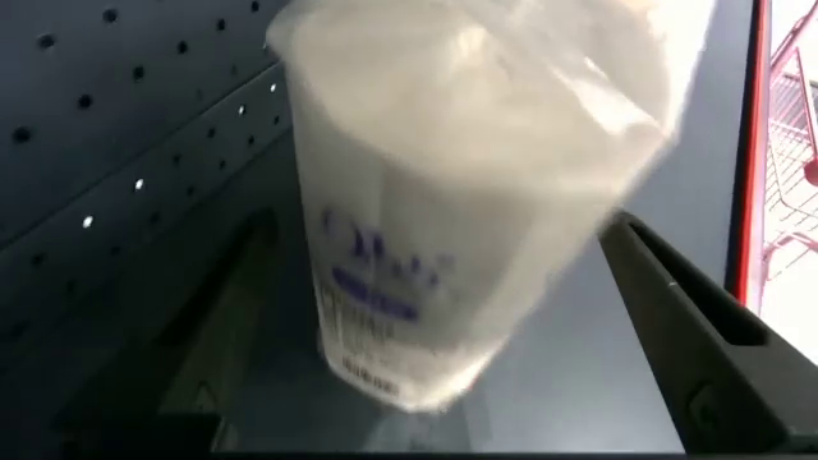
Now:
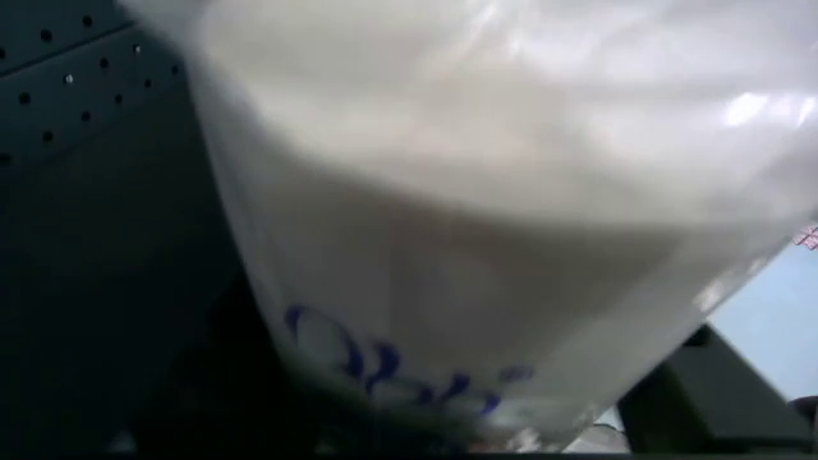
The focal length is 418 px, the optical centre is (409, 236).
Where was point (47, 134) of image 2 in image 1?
[222, 163]
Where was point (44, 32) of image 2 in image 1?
[233, 68]
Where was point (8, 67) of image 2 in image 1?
[202, 106]
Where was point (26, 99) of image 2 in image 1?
[212, 133]
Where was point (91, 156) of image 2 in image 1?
[255, 183]
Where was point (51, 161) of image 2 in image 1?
[223, 188]
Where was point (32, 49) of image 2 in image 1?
[220, 86]
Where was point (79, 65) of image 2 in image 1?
[251, 95]
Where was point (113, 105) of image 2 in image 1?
[271, 129]
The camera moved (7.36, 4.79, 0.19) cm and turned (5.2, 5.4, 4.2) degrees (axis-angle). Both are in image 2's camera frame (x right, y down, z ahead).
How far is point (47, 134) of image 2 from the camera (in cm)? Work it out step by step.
In image 1: (222, 163)
Lens distortion: small
With the camera's turn undone = (222, 163) rotated by (-5.2, -5.4, -4.2) degrees = (171, 215)
Shift in x = 171 − 47 = 124 px
Pixels from centre = 171 − 409 = -238 px
Depth = (focal length × move right − pixels from centre × move ahead) ÷ shift = (418 × 7.36 − (-238) × 0.19) ÷ 124 = (3076.48 − (-45.22)) ÷ 124 = 3121.7 ÷ 124 = 25.2 cm
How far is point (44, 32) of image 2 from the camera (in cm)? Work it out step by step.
In image 1: (233, 68)
Lens distortion: small
With the camera's turn undone = (233, 68) rotated by (-5.2, -5.4, -4.2) degrees = (180, 119)
Shift in x = 180 − 44 = 136 px
Pixels from centre = 180 − 409 = -229 px
Depth = (focal length × move right − pixels from centre × move ahead) ÷ shift = (418 × 7.36 − (-229) × 0.19) ÷ 136 = (3076.48 − (-43.51)) ÷ 136 = 3119.99 ÷ 136 = 22.9 cm
